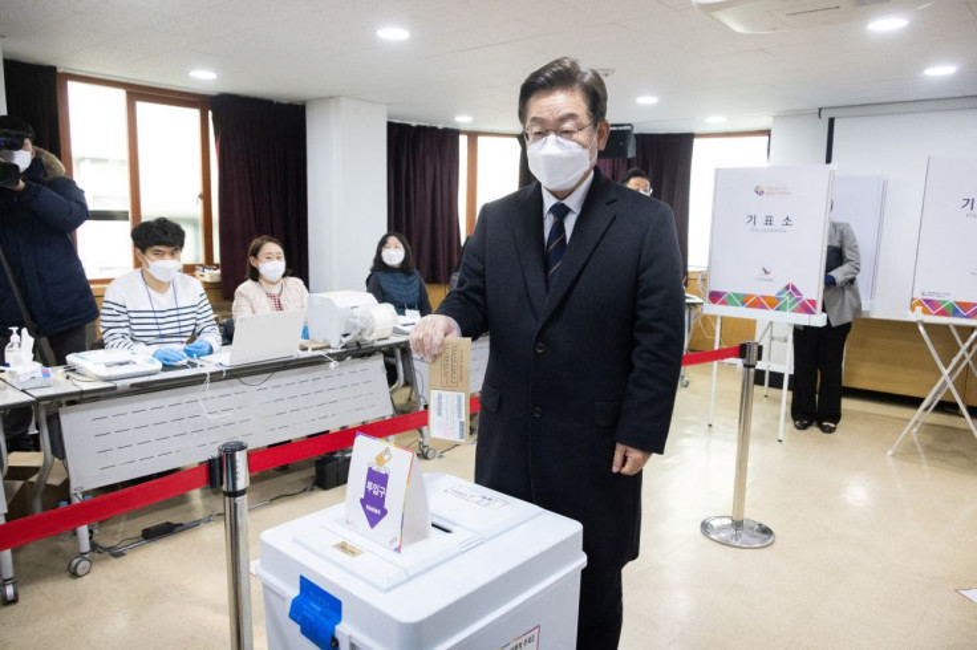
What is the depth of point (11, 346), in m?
2.553
